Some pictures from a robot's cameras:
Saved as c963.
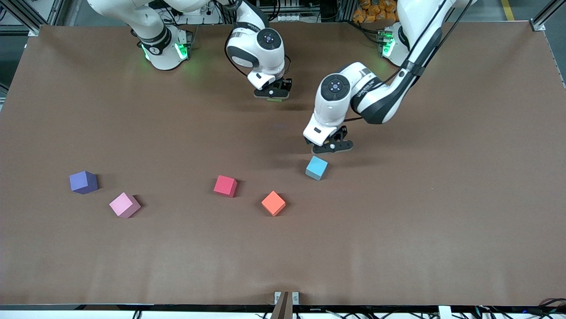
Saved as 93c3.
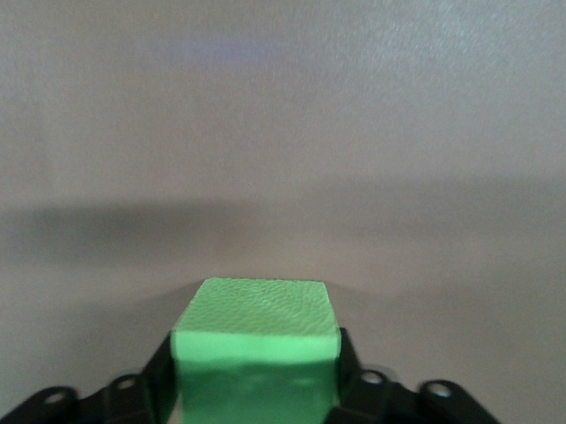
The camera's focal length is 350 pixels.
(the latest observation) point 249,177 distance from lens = 16.7cm.
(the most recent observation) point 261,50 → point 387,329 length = 15.2cm.
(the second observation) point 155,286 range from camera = 18.1cm.
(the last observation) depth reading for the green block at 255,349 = 12.6cm.
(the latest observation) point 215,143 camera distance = 16.3cm.
